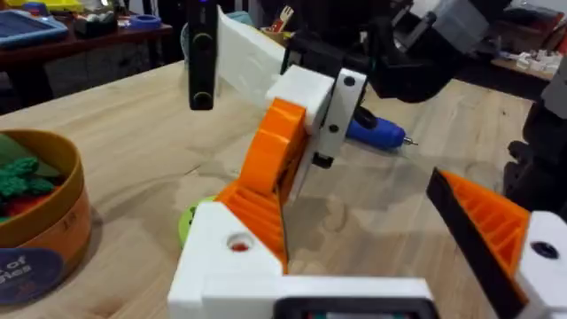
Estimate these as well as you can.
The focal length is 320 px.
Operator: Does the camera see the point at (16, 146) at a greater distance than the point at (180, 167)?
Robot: no
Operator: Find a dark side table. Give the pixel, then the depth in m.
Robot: (55, 50), 0.93 meters
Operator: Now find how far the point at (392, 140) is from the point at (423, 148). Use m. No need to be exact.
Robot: approx. 0.08 meters
